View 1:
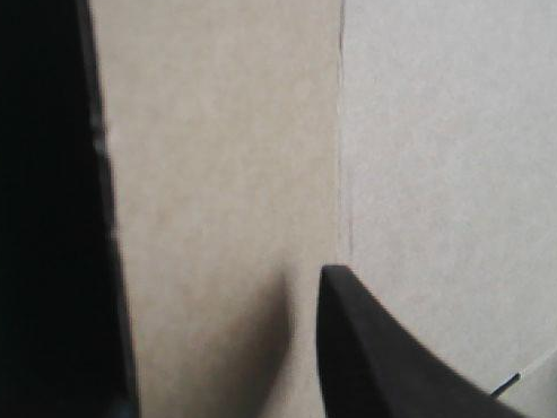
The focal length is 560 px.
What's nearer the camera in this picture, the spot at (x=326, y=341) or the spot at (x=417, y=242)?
The spot at (x=326, y=341)
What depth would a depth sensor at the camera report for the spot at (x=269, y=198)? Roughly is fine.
10 cm
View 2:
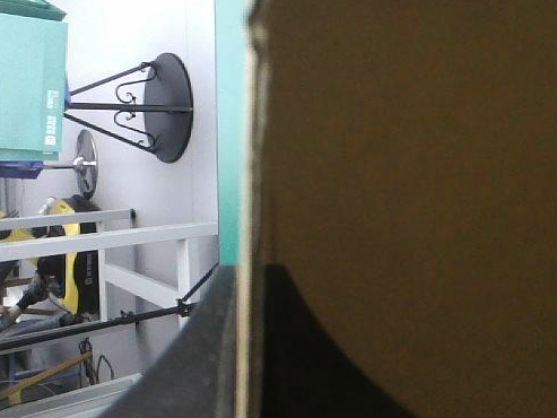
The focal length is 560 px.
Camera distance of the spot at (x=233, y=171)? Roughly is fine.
53 cm
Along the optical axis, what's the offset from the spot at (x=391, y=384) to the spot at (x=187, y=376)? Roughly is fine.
-9 cm
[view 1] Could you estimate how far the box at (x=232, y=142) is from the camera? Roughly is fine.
9 cm
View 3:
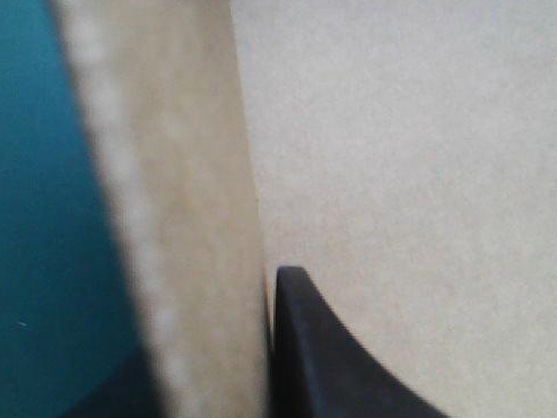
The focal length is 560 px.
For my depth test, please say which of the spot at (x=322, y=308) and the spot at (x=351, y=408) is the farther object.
The spot at (x=322, y=308)
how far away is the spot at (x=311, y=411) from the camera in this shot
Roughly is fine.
7 cm
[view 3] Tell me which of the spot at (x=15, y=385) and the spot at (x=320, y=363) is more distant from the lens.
The spot at (x=15, y=385)
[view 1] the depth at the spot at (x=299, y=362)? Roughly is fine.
12 cm
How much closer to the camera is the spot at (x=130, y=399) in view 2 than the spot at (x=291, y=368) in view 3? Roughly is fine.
2 cm
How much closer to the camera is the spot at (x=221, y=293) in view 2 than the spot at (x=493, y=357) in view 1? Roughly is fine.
15 cm
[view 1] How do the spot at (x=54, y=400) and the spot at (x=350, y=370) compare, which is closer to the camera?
The spot at (x=54, y=400)
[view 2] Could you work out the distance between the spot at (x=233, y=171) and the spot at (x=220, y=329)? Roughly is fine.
45 cm
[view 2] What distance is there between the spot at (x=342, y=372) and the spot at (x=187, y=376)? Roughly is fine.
2 cm
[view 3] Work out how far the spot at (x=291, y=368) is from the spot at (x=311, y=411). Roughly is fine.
2 cm
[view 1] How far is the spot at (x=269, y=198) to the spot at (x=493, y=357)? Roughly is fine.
18 cm
